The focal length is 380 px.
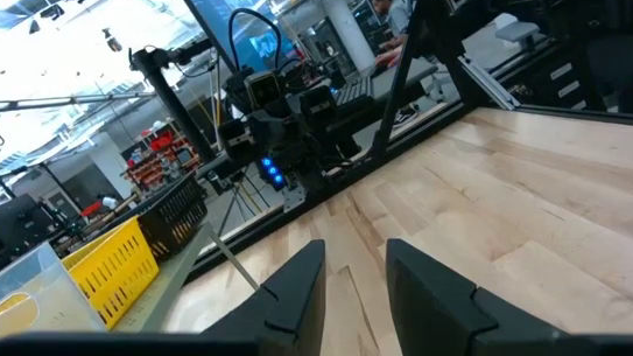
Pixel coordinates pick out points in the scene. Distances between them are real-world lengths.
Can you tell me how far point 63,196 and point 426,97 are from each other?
189.87 inches

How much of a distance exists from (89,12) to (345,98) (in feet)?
13.675

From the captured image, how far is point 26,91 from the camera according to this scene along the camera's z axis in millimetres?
4173

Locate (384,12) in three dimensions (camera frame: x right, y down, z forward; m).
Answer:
(0.785, -1.916, 4.385)

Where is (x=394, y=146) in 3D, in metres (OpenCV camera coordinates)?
(0.162, -0.065, 0.783)

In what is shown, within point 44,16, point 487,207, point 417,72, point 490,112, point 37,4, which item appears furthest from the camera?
point 44,16

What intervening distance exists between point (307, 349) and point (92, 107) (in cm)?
512.8

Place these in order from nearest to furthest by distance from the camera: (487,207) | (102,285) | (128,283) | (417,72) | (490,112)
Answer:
(102,285) → (128,283) → (487,207) → (490,112) → (417,72)

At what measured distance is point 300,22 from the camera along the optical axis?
438.0 centimetres

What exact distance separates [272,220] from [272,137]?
0.285 m

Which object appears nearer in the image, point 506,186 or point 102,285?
point 102,285

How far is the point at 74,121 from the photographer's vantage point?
4397 mm

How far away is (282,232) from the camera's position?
0.759m

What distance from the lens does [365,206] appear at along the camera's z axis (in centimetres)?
64.5

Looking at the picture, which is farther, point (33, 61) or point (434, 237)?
point (33, 61)

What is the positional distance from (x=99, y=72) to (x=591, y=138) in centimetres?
490.5

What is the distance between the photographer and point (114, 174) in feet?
14.941

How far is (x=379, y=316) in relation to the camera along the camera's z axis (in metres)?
0.378

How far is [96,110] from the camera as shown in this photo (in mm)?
4425

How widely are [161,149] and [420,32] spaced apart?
419.3 centimetres

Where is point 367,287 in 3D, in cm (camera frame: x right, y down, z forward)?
(6.0, 12.7, 43.3)

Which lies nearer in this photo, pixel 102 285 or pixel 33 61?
pixel 102 285

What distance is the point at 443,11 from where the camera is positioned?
730mm
